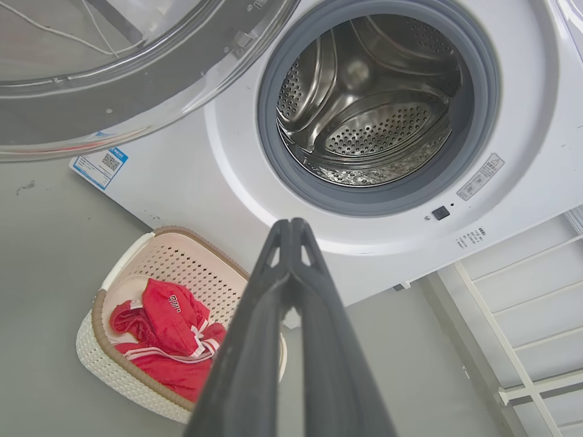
**I'd like the distance from the camera to the spot at 383,322.**
45.4 in

**Depth estimate for the spot at 5,392, please.**
14.8 in

**How far is the spot at 178,368 located from the spot at 396,67?**
30.1 in

**From the camera, how far is the spot at 312,193?**
21.0 in

**Estimate, in the real 3D scene, the distance from the spot at 273,168 to the spot at 312,193.**
3.2 in

